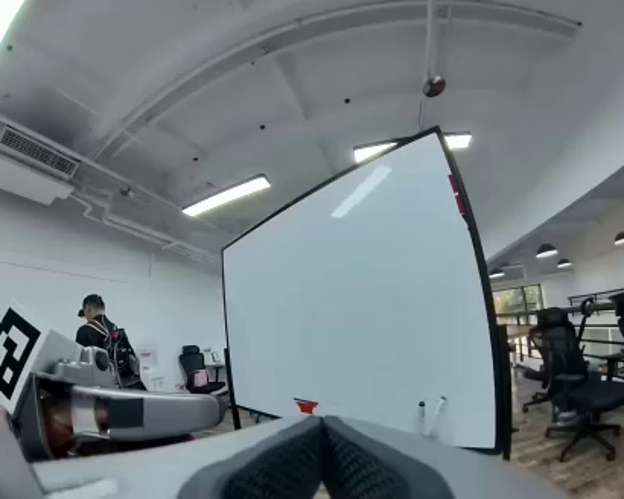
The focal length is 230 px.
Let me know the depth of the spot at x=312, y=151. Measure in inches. 134.5 inches.
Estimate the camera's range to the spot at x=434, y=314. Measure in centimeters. 52.5 centimeters.
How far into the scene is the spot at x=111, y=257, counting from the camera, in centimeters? 291.9 centimeters.
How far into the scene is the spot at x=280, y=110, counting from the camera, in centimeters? 274.4 centimeters.
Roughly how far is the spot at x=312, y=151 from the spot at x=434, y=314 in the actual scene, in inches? 131.2 inches.
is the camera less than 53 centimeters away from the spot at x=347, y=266 No.
